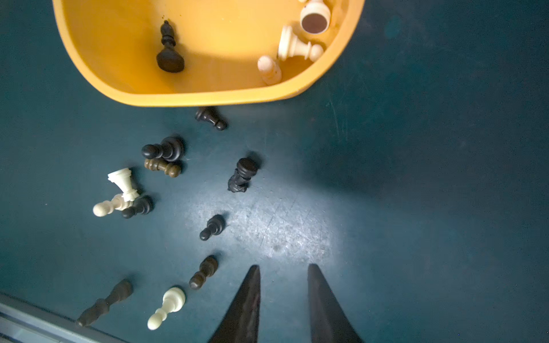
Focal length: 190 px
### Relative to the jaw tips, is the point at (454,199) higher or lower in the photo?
higher

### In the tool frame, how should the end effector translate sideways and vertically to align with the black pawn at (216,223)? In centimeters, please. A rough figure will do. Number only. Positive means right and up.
-6, -3

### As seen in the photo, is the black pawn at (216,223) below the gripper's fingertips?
no

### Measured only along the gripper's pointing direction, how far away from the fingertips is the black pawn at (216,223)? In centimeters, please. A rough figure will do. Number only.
8

